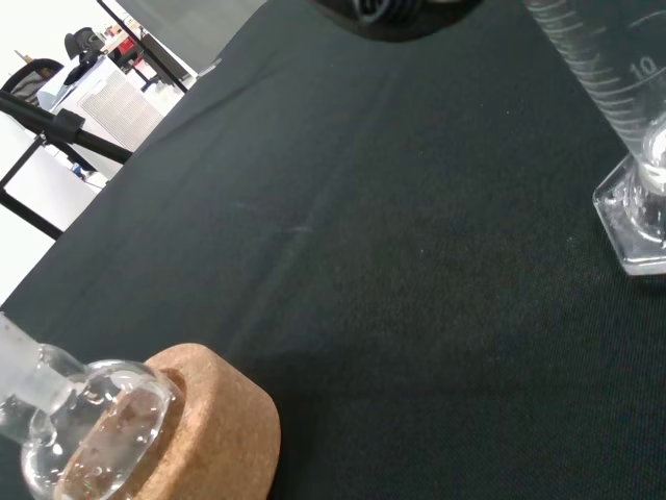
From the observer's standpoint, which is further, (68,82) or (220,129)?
(68,82)

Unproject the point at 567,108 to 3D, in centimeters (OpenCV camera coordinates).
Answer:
(8.3, -5.1, 22.9)

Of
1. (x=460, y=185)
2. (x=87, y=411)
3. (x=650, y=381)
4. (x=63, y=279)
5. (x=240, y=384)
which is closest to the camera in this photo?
(x=650, y=381)

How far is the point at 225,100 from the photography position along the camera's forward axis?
63.9 centimetres

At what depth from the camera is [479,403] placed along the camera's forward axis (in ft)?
0.532

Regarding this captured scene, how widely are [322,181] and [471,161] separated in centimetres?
10.3

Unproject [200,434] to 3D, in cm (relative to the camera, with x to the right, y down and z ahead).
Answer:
(-3.8, 5.1, 17.8)

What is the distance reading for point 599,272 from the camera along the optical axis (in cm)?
16.6

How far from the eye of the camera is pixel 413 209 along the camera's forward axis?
25.0 centimetres

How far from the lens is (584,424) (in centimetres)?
13.9

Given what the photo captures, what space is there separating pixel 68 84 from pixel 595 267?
2.987 m

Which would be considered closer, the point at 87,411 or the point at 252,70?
the point at 87,411

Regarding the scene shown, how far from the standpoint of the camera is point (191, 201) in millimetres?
467

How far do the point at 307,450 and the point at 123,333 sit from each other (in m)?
0.209

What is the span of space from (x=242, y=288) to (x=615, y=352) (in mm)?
191

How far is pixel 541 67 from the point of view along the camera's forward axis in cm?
26.2

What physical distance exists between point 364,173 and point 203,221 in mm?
153

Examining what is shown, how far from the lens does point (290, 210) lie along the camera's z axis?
0.331 m

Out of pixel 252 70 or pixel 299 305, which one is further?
pixel 252 70

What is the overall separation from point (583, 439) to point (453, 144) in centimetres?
15.4

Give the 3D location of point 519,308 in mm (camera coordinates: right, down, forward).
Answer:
(51, 16, 175)

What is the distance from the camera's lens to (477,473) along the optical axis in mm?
149

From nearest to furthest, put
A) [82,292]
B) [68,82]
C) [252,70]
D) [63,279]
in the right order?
[82,292] → [63,279] → [252,70] → [68,82]
